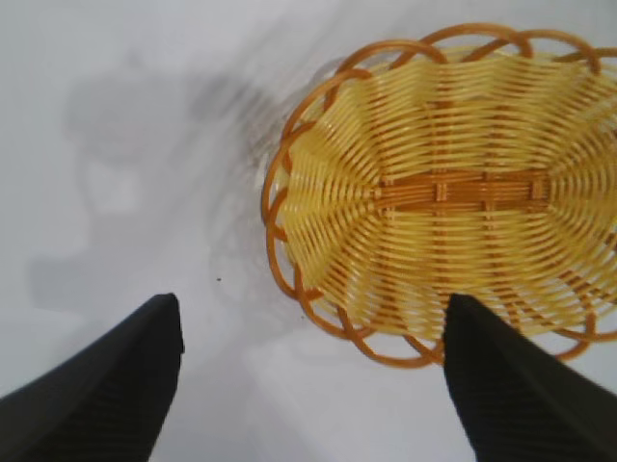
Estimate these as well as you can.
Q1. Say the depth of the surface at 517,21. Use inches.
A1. Roughly 9in.

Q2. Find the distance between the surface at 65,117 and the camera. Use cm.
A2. It's about 22cm away.

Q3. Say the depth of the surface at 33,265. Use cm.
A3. The camera is 22cm from the surface at 33,265.

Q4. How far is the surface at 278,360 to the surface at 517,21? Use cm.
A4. roughly 19cm

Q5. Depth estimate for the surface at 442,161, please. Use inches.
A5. Roughly 8in.

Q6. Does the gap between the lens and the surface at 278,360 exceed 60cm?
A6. no

